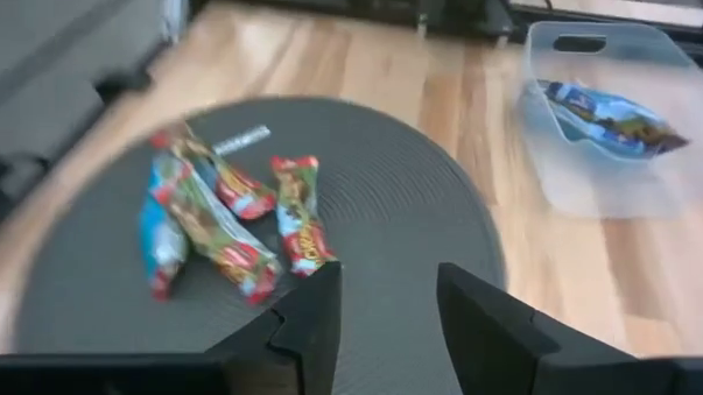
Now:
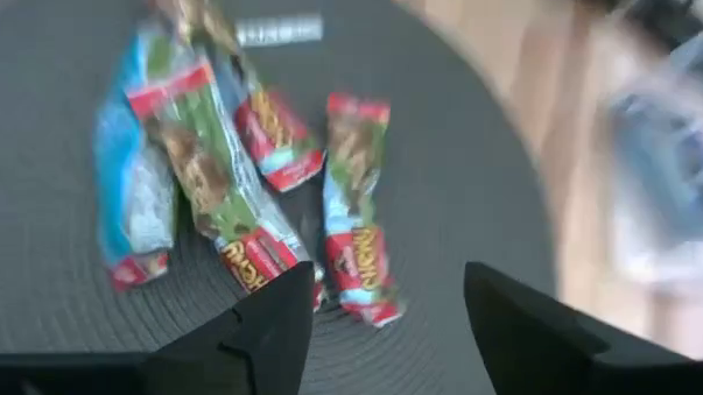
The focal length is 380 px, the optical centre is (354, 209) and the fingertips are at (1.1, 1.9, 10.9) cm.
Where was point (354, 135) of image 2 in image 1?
[289, 177]
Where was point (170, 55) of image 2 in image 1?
[173, 167]
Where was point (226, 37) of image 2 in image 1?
[202, 149]
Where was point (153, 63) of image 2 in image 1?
[164, 174]
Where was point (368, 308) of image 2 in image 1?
[313, 271]
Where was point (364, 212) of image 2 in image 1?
[303, 217]
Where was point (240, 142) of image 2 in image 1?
[218, 200]
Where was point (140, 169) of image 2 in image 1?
[162, 227]
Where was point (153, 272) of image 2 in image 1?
[173, 276]
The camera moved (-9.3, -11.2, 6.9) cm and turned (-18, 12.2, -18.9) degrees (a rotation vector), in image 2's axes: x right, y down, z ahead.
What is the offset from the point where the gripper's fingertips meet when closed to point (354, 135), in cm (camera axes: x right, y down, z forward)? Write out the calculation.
Match in image 1: (289, 177)
Lens distortion: small
With the camera's turn undone = (289, 177) rotated by (18, -12.2, 18.9) degrees = (230, 7)
Parallax in y = 7 - 135 = -128 px
Pixels from centre = 7 - 209 = -202 px
Depth = (focal length * move down - pixels from centre * move ahead) / parallax = (380 * (-11.2) - (-202) * 6.9) / (-128) = (-4256 - (-1393.8)) / (-128) = -2862.2 / (-128) = 22.4 cm
Right of the camera = (x - centre x) * depth / focal length = (354 - 354) * 22.4 / 380 = 0.0 cm
Down from the camera = (y - centre y) * depth / focal length = (135 - 209) * 22.4 / 380 = -4.4 cm
From the fingertips = (right, down, depth) - fingertips = (0.0, -4.4, 22.4) - (1.1, 1.9, 10.9) = (-1.1, -6.3, 11.5) cm
Between the fingers? no
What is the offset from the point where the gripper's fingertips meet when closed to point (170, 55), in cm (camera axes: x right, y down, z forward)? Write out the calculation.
Match in image 1: (173, 167)
Lens distortion: small
With the camera's turn undone = (173, 167) rotated by (18, -12.2, 18.9) degrees = (83, -69)
Parallax in y = -69 - 55 = -124 px
Pixels from centre = -69 - 209 = -278 px
Depth = (focal length * move down - pixels from centre * move ahead) / parallax = (380 * (-11.2) - (-278) * 6.9) / (-124) = (-4256 - (-1918.2)) / (-124) = -2337.8 / (-124) = 18.9 cm
Right of the camera: about -9.3 cm
Down from the camera: about -7.8 cm
From the fingertips = (right, down, depth) - fingertips = (-9.3, -7.8, 18.9) - (1.1, 1.9, 10.9) = (-10.4, -9.7, 8.0) cm
Between the fingers? no
